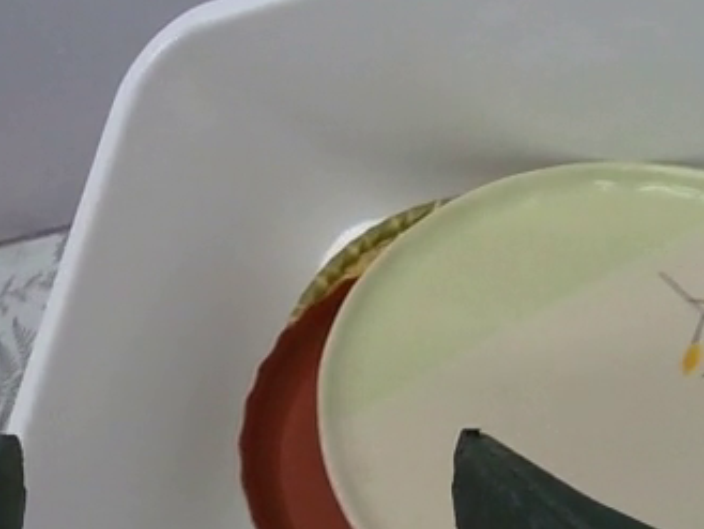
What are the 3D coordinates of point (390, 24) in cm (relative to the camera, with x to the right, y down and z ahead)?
(1.4, -8.9, 33.0)

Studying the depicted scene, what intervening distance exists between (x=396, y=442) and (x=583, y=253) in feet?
0.36

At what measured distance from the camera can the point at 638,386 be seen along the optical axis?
0.32 meters

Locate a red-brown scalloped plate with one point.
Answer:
(300, 487)

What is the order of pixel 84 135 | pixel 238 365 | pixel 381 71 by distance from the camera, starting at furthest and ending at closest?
pixel 84 135 → pixel 238 365 → pixel 381 71

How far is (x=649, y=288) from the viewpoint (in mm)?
338

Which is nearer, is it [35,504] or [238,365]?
[35,504]

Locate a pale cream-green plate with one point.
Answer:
(589, 380)

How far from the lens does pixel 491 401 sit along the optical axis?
1.058 feet

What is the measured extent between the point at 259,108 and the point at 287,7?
0.06 meters

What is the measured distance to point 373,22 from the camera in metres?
0.33

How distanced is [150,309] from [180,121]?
0.08 m

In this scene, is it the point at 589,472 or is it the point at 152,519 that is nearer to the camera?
the point at 589,472

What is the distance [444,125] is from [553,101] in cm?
4.6

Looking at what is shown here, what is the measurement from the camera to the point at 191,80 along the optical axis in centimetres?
36.2

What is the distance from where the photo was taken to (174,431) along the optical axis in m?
0.34

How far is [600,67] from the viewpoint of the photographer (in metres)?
0.33

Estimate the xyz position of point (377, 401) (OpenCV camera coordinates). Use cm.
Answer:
(1.0, 5.3, 32.4)

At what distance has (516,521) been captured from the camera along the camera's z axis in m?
0.12
